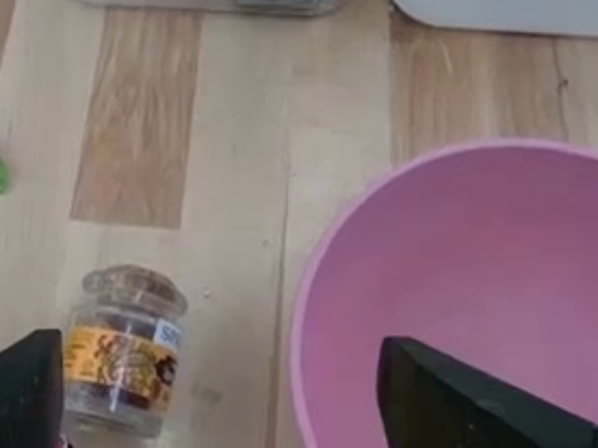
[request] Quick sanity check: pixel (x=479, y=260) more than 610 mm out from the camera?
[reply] Nope.
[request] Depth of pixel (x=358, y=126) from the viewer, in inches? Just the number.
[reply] 12.7
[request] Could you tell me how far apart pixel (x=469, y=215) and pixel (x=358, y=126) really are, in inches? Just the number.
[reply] 3.2
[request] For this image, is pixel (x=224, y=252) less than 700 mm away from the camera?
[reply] Yep.
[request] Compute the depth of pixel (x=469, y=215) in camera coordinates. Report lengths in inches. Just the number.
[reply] 10.3
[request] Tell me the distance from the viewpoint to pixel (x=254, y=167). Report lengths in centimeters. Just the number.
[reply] 30.6
